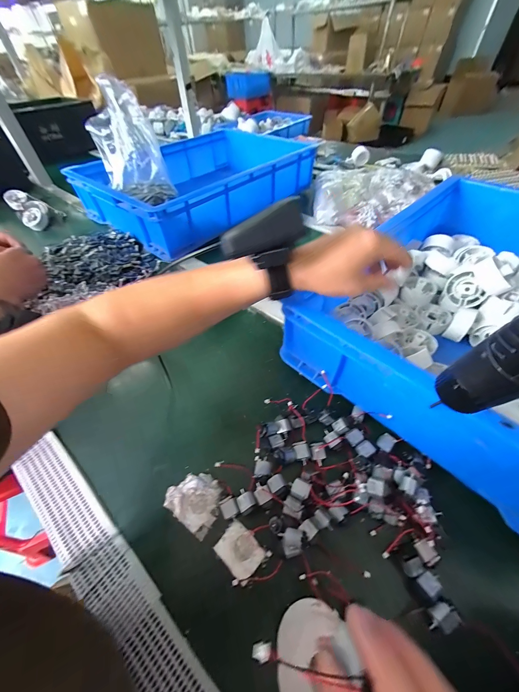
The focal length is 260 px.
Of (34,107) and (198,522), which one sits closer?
(198,522)

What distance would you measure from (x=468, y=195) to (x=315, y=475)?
0.713m

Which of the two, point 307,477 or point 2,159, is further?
point 2,159

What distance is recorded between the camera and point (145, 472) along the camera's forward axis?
341 mm

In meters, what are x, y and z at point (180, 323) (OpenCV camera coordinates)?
(-0.077, -0.022, 0.252)

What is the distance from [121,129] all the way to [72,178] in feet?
0.580

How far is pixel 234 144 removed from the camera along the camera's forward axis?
37.85 inches

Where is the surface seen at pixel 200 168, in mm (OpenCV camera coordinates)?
(-220, -659, 952)

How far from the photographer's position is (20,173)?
88.5cm

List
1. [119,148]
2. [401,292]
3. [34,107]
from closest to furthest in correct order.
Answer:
[401,292] → [119,148] → [34,107]

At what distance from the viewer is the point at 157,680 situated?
0.736 ft

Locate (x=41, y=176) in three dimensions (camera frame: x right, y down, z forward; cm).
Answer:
(-87.9, -68.1, 103.4)

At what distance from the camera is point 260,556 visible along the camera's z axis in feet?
0.895

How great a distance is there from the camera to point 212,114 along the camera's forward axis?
1328mm

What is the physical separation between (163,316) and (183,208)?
407 millimetres

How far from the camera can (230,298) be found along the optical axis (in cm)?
24.6

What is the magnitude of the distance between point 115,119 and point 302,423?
0.809m

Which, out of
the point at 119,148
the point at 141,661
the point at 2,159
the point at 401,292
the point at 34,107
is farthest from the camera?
the point at 34,107

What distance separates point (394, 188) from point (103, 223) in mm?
824

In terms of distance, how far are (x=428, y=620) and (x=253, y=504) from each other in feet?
0.613

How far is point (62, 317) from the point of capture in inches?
8.82

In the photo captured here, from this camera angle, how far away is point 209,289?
0.238m

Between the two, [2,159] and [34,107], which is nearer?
[2,159]
